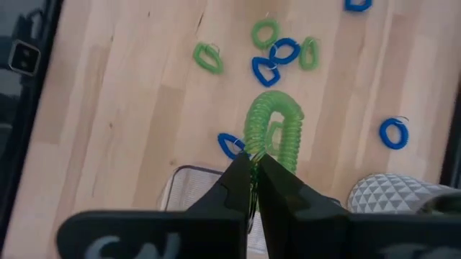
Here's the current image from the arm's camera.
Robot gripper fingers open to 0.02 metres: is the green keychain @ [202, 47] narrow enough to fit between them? No.
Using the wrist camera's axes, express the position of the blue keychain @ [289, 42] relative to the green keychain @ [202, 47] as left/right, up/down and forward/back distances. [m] 0.149 right, 0.011 up and 0.005 forward
